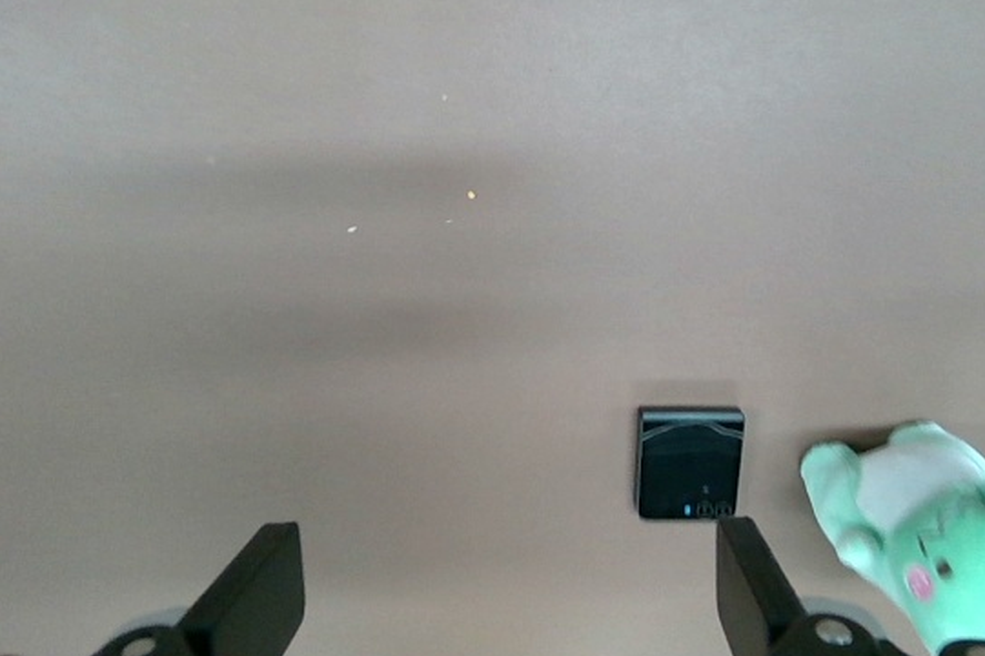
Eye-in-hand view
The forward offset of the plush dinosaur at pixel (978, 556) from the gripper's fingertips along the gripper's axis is 158 mm.
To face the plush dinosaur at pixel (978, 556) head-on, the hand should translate 214 mm to the right and 93 mm down.
